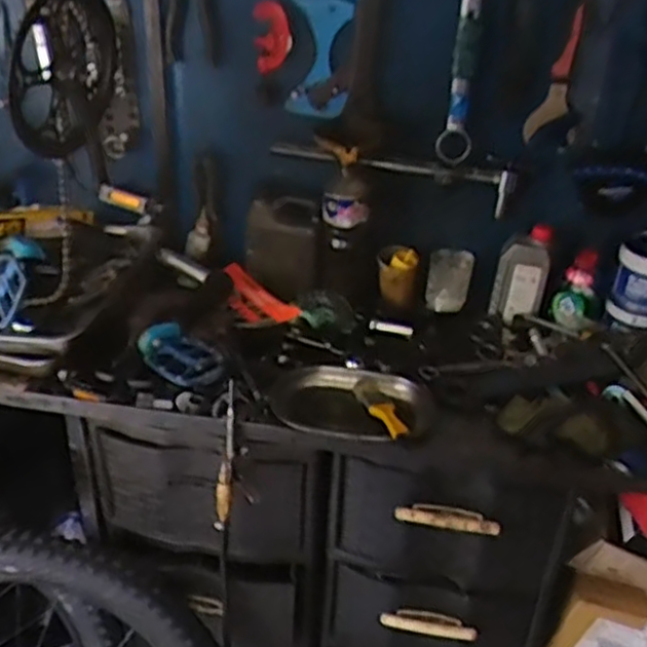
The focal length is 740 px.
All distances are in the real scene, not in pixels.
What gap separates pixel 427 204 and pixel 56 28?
603mm

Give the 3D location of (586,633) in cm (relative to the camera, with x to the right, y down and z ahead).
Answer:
(41.8, 49.2, 118.3)

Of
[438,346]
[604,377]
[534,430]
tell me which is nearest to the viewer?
[534,430]

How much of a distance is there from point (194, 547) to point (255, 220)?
0.538 m

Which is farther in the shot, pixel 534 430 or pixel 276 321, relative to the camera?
pixel 276 321

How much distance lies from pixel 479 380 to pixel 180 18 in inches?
28.11

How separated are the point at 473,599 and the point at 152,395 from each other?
564mm

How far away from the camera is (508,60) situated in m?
1.105

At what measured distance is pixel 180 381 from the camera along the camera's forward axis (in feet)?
3.353

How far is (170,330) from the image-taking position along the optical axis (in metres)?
1.099

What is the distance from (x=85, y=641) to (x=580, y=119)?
1.150 meters

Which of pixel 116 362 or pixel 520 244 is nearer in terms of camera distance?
pixel 116 362

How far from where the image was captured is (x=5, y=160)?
125.8 centimetres

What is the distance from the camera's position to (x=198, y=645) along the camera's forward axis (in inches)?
43.13

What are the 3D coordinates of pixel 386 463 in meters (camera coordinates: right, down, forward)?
(0.086, 0.190, 1.008)

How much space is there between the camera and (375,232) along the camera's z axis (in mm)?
1223

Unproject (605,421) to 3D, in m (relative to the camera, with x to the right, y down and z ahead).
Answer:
(0.387, 0.135, 1.023)

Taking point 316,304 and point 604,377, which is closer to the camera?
point 604,377

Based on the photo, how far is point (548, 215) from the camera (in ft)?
3.908

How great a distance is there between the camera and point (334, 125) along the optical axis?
3.841 ft

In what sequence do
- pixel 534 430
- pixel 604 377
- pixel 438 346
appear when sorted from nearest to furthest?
pixel 534 430, pixel 604 377, pixel 438 346

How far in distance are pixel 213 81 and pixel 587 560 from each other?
3.150ft

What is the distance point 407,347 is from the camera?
1225 mm
